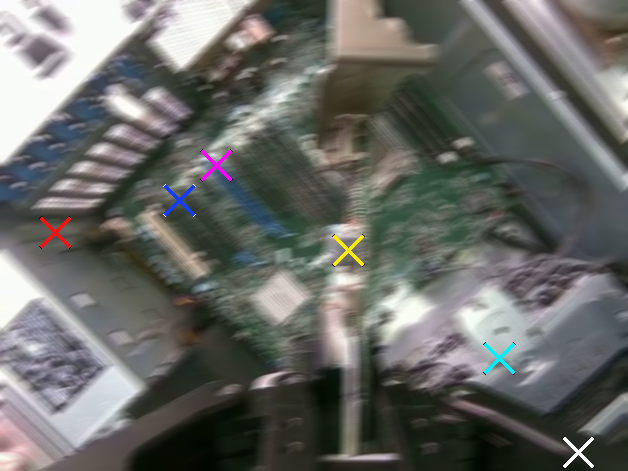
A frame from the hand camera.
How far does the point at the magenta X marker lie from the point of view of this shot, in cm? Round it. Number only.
38
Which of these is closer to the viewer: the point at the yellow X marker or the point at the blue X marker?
point at the yellow X marker
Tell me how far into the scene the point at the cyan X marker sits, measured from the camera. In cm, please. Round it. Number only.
33
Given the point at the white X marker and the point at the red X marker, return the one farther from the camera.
point at the red X marker
